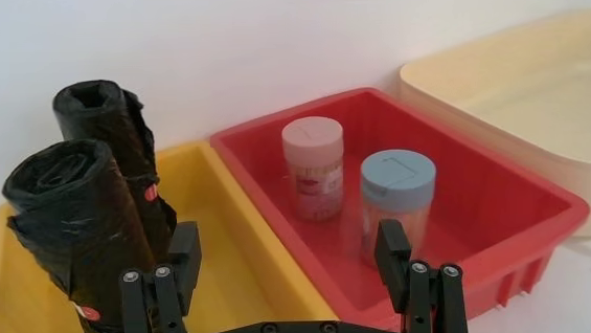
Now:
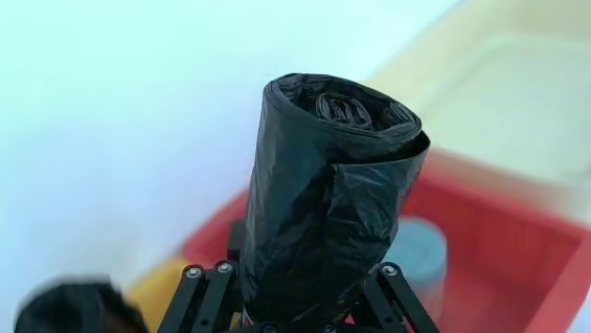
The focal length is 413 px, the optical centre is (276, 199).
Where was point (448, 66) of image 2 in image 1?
[527, 78]
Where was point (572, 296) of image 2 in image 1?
[540, 244]
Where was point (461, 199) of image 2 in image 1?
[471, 153]
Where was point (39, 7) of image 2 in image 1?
out of view
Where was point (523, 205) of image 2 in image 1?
[528, 168]
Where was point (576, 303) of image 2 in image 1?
[541, 249]
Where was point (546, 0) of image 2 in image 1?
out of view
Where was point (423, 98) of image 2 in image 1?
[489, 100]
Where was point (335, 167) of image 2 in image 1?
moved
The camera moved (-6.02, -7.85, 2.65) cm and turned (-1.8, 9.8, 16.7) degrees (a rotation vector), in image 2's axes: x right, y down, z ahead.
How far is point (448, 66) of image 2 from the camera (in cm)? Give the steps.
In image 1: (527, 78)
Lens distortion: small
With the camera's turn undone = (527, 78) rotated by (1.8, -9.8, -16.7) degrees = (399, 20)
Shift in x = 399 - 448 = -49 px
Pixels from centre = 399 - 276 = 123 px
Depth = (focal length * move right - pixels from centre * move ahead) / shift = (413 * (-6.02) - 123 * 2.65) / (-49) = (-2486.26 - 325.95) / (-49) = -2812.21 / (-49) = 57.4 cm
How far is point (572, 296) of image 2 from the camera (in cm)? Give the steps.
In image 1: (540, 244)
Lens distortion: small
With the camera's turn undone = (540, 244) rotated by (1.8, -9.8, -16.7) degrees = (450, 166)
Shift in y = 166 - 296 = -130 px
Pixels from centre = 166 - 199 = -33 px
Depth = (focal length * move down - pixels from centre * move ahead) / shift = (413 * (-7.85) - (-33) * 2.65) / (-130) = (-3242.05 - (-87.45)) / (-130) = -3154.6 / (-130) = 24.3 cm
